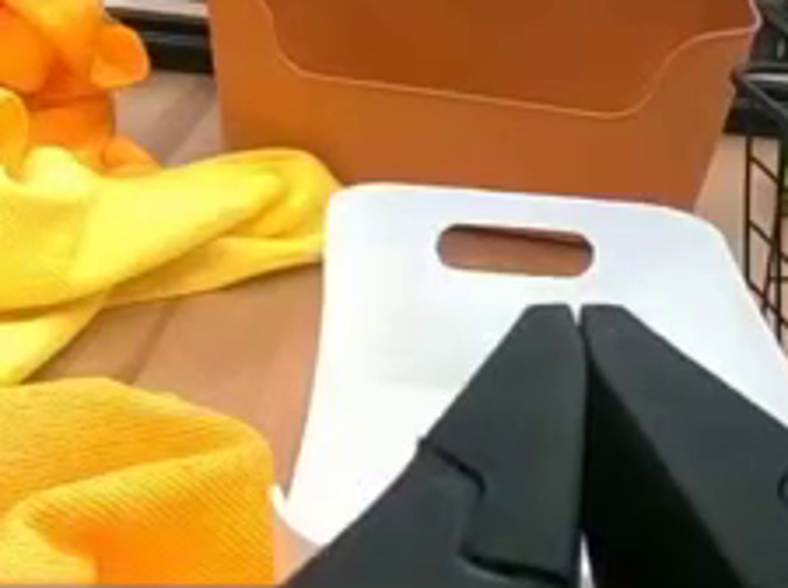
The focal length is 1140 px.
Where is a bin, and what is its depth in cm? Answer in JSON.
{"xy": [481, 61], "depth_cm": 67.9}
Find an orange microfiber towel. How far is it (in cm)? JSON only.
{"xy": [5, 22], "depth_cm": 55.6}
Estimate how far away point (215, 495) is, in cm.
31.8
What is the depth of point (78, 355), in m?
0.423
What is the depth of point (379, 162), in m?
0.540
